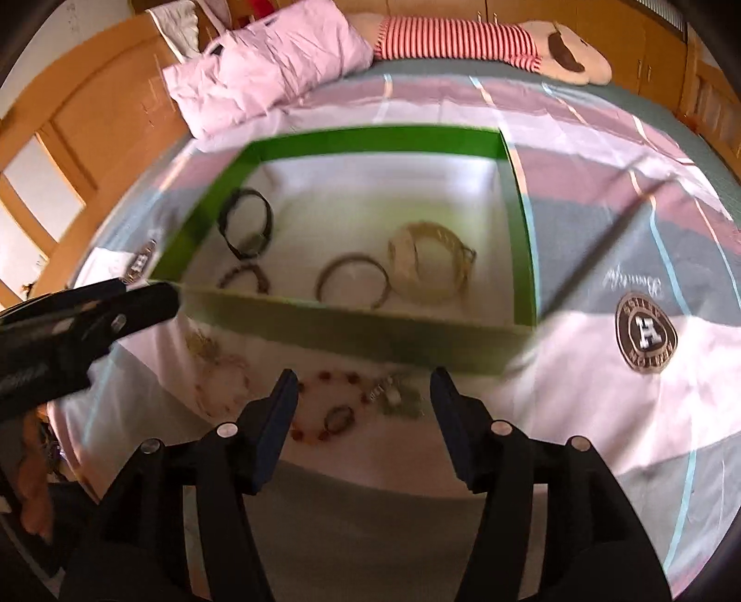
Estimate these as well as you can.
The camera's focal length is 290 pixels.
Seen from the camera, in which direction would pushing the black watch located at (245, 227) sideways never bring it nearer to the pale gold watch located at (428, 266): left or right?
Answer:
Left
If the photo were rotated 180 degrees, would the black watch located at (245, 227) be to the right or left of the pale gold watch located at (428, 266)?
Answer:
Right
